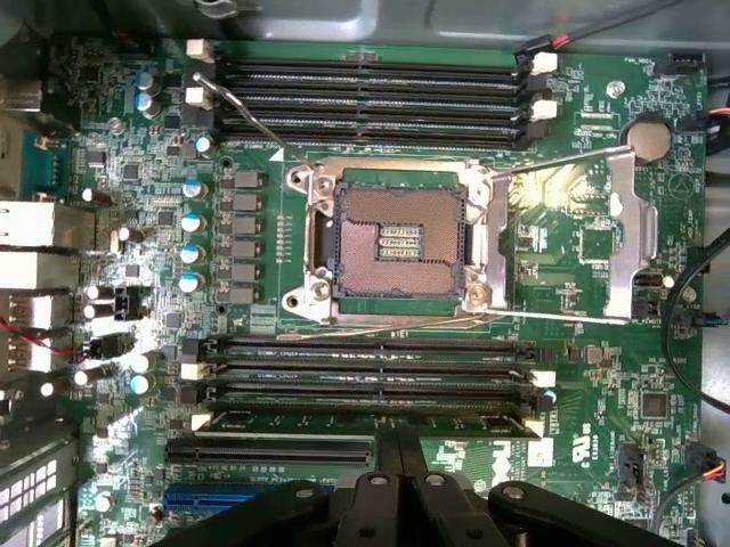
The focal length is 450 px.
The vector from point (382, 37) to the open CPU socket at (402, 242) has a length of 9.3 centimeters.
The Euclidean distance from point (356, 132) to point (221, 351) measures 11.5 centimeters.
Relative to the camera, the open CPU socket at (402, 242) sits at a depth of 20.5 centimeters.
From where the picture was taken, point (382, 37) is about 20.2 centimeters away.
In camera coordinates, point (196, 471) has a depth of 20.3 centimeters.
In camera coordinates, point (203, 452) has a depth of 19.5 centimeters.
